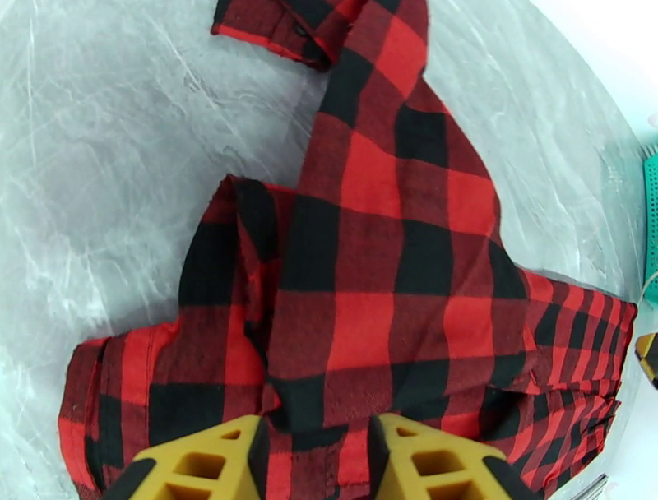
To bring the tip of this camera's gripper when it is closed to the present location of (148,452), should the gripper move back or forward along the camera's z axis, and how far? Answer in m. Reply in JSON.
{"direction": "back", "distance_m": 0.028}

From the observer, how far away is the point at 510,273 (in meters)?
0.21

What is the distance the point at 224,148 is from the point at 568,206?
0.32 m

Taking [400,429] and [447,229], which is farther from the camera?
[447,229]

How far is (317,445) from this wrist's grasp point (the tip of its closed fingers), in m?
0.09

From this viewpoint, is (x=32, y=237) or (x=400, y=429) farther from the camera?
(x=32, y=237)

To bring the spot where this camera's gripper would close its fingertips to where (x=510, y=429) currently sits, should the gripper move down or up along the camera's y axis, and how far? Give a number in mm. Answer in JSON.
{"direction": "down", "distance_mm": 85}

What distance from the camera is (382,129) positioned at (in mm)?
165

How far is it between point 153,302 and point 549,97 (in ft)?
1.30

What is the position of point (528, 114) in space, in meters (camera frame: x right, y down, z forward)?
(0.192, -0.131, 0.252)

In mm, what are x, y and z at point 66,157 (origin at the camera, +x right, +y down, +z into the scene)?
(-131, -52, 135)

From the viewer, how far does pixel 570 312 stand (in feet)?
0.85

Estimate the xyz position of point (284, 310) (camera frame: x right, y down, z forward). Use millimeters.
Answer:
(-15, 22, 143)

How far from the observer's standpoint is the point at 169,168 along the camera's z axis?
155 mm

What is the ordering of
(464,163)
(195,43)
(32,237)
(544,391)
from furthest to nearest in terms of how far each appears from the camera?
(544,391)
(464,163)
(195,43)
(32,237)

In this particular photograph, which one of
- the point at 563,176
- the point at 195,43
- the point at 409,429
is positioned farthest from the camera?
the point at 563,176

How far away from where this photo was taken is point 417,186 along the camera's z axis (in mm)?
175

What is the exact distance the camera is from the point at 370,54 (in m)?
0.15

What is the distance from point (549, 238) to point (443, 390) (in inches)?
7.21

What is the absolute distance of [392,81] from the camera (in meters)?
0.16

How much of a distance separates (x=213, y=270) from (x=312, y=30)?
14.2cm

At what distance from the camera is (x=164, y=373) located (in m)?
0.13

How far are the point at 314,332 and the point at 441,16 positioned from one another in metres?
0.26

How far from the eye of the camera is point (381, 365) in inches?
6.61

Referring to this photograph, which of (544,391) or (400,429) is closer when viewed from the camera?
(400,429)

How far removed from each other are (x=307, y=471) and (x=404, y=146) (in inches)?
7.20

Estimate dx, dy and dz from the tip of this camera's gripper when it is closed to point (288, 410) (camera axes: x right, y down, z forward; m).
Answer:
(-0.017, 0.022, 0.059)
